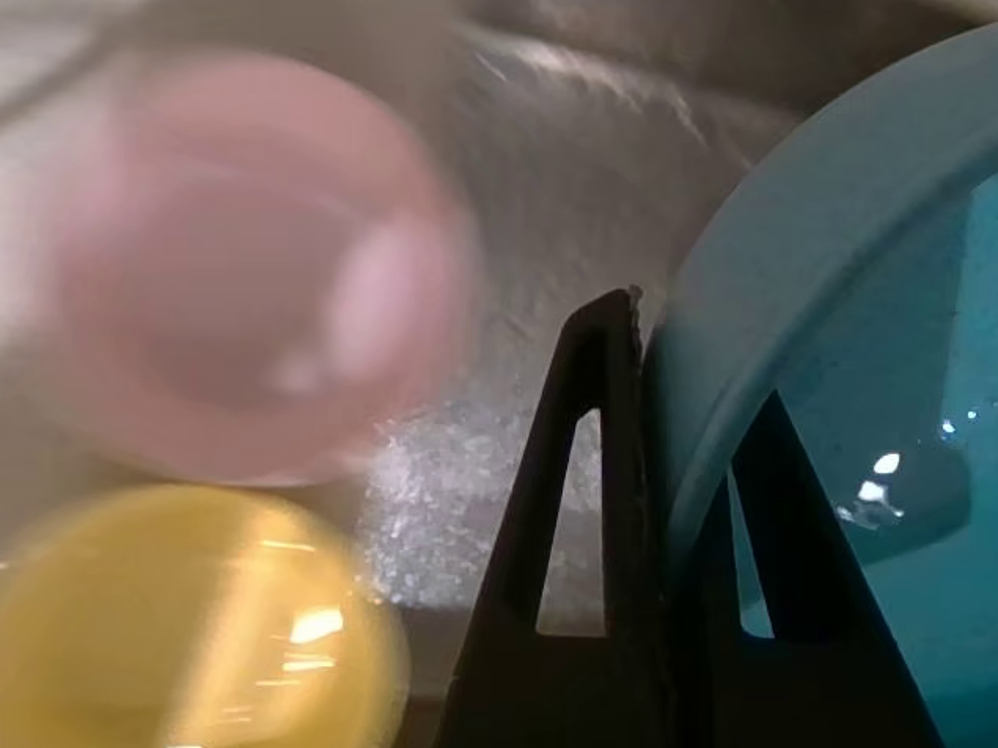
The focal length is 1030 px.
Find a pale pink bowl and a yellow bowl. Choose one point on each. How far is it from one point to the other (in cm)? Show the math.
Pale pink bowl: pixel (258, 225), depth ≈ 35.8 cm
Yellow bowl: pixel (181, 689), depth ≈ 35.3 cm
Difference across the image ≈ 16.2 cm
Depth difference = 35.8 - 35.3 = 0.5 cm
Straight-line distance = sqrt(difference across the image^2 + depth difference^2) = sqrt(16.2^2 + 0.5^2) = 16.2 cm
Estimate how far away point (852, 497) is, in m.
0.171
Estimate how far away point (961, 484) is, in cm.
17.4
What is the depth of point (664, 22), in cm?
39.7
